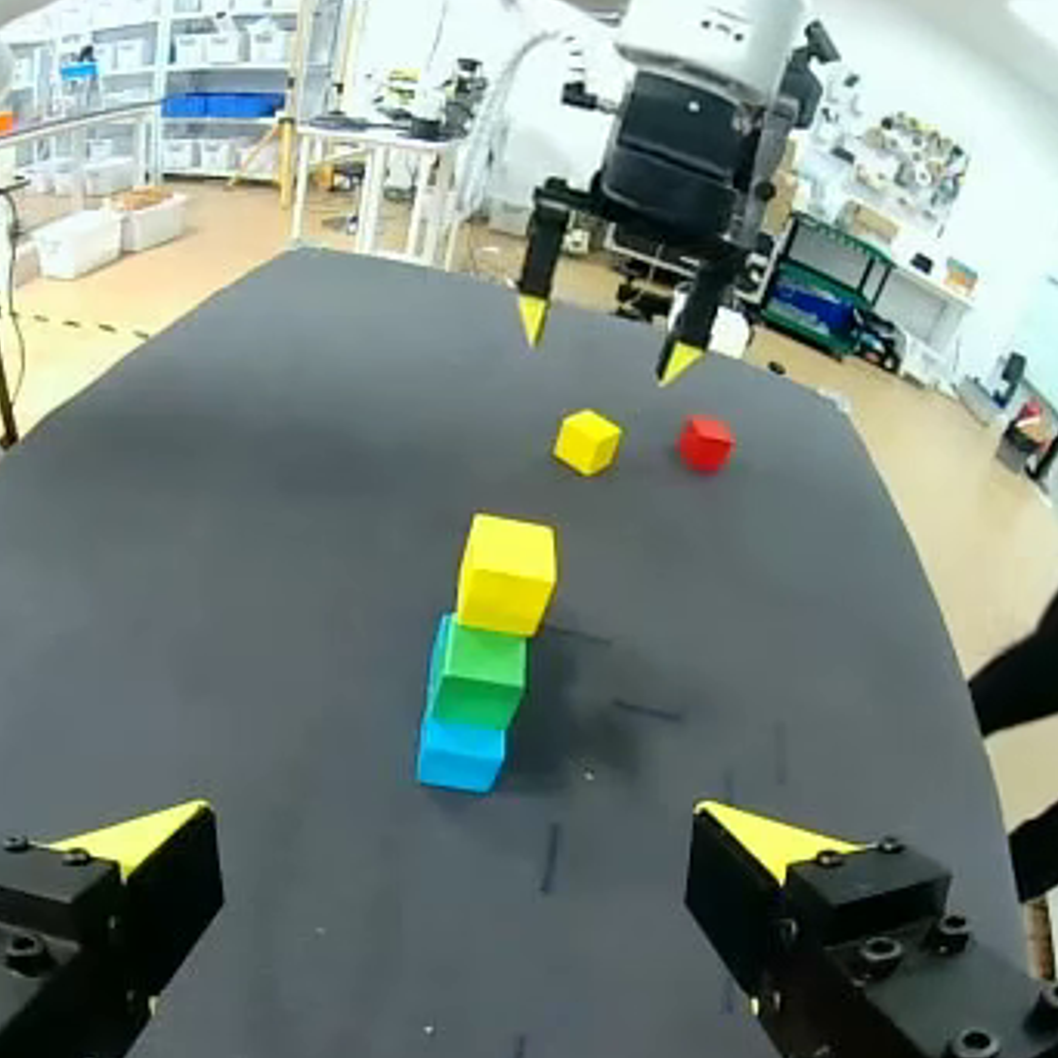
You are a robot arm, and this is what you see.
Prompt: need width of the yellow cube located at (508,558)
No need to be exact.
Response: Roughly 3 cm.

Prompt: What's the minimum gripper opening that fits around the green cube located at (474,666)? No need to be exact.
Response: I'd estimate 3 cm.

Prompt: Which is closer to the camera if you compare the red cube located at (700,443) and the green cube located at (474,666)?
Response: I'd say the green cube.

